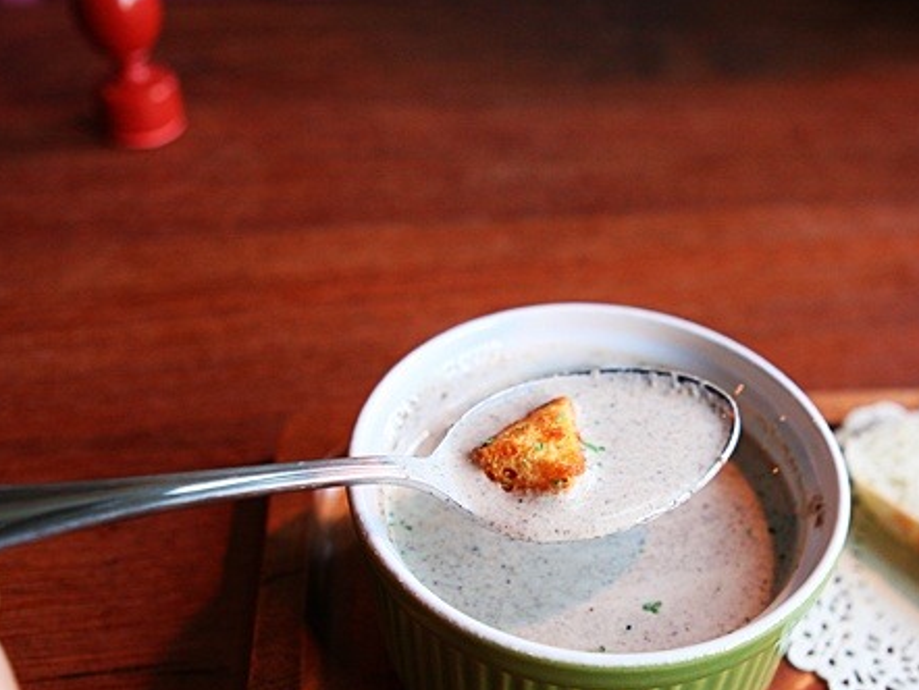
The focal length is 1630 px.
Measured point to point, the white bowl rim at (574, 655) and the green ceramic ramekin at (593, 682) are 0.7 cm apart.
In camera coordinates, point (564, 595) has a depth of 31.9 cm.
The range from the camera to the green ceramic ramekin is 29.2 cm.
The distance between the lens and the white bowl rim is 28.9 cm.
The extra depth of point (346, 375) over the crouton at (535, 452) is 10.0 cm.
In this image, the depth of the mushroom cream soup at (614, 572) is roughly 32.4 cm.
